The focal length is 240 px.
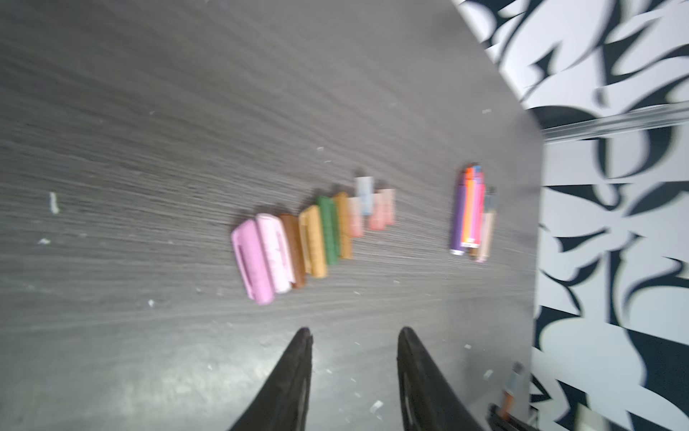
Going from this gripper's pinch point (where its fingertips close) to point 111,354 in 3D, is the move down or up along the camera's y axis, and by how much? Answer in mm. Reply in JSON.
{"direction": "down", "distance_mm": 28}

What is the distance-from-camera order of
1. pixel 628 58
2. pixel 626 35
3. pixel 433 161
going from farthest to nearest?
pixel 628 58 > pixel 626 35 > pixel 433 161

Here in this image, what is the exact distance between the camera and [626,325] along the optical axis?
563mm

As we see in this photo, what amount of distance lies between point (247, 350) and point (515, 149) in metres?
0.615

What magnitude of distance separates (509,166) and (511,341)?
1.193 feet

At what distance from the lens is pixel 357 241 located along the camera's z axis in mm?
250

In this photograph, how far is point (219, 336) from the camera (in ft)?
0.559

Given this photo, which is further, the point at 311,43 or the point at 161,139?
the point at 311,43

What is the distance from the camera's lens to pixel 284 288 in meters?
0.188

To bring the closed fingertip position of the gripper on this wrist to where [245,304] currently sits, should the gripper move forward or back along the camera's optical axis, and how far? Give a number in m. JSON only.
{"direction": "forward", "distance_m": 0.088}

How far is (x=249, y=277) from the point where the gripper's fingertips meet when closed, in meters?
0.113

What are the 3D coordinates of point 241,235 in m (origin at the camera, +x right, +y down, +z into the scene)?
(-0.080, 0.020, 0.172)

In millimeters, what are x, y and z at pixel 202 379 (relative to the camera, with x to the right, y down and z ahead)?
(-103, 110, 164)

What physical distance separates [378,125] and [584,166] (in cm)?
74.3

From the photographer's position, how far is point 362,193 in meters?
0.240

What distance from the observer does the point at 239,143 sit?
17.8cm

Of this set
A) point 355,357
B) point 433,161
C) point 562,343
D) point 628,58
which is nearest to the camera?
point 355,357

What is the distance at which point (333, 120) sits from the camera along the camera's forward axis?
0.231 metres

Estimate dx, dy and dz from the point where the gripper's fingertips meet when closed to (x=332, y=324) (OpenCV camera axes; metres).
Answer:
(-0.019, 0.056, 0.137)

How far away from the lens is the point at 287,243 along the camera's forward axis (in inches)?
7.46

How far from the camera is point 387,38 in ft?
0.911

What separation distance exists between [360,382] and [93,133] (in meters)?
0.286

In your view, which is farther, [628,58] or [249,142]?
[628,58]

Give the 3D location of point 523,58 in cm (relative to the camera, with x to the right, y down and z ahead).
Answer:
(35.5, -28.9, 50.5)

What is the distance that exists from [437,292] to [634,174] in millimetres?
664

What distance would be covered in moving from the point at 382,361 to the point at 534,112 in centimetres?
73.7

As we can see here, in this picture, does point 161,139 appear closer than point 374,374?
Yes
